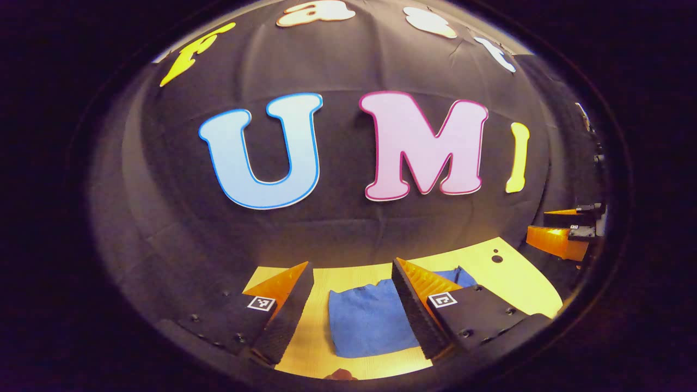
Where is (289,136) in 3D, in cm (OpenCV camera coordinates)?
(-12.1, -15.1, 33.0)

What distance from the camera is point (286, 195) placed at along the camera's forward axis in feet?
1.287

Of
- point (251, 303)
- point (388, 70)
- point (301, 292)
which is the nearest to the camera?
point (251, 303)

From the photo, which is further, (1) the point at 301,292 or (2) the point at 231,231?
(2) the point at 231,231

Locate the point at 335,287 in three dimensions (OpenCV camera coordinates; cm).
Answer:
(-3.9, 30.6, 47.8)

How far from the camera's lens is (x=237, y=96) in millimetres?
276

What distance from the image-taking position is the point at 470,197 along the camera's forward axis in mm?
427

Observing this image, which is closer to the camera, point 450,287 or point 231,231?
point 450,287

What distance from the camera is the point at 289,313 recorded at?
0.264ft

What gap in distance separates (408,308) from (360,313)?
1.278 feet

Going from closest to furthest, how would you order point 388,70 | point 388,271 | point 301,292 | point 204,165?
point 301,292 < point 388,70 < point 204,165 < point 388,271

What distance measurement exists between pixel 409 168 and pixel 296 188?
0.261 metres

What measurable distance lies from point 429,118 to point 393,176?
6.69 inches

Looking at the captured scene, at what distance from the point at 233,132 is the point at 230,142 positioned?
0.102ft

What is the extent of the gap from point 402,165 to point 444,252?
451 mm

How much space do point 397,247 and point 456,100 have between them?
0.486m

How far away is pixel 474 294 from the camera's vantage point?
61 millimetres

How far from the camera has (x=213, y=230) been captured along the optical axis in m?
0.441

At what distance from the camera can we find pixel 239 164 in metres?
0.355

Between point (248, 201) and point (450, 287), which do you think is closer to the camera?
point (450, 287)

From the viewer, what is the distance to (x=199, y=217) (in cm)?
41.7

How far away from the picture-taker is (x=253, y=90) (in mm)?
273

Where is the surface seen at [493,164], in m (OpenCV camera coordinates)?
(0.425, -0.119, 0.365)
